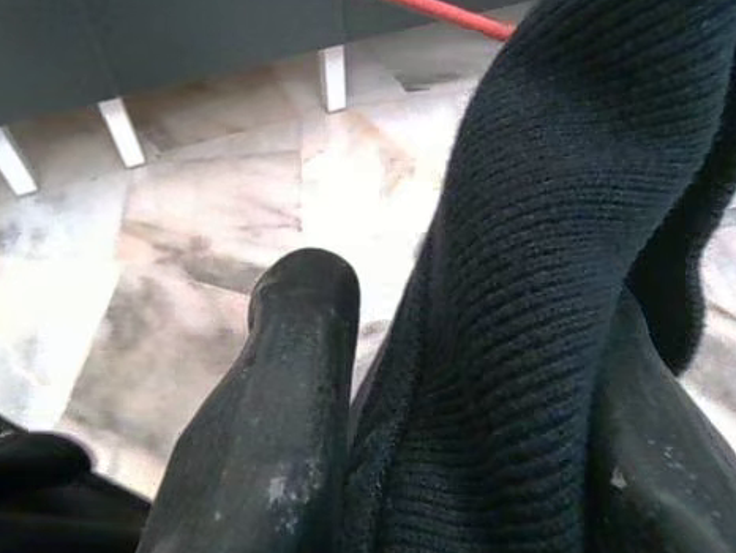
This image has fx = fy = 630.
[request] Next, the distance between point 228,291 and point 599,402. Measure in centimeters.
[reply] They're about 91.0 cm apart.
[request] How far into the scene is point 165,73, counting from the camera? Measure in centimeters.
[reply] About 89.5 cm from the camera.
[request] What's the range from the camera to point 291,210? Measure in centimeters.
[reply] Depth: 103.5 cm.
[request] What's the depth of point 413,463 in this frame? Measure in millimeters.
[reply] Looks like 65 mm.
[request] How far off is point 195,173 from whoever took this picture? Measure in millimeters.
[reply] That's 1091 mm.
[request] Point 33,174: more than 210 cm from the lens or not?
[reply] no
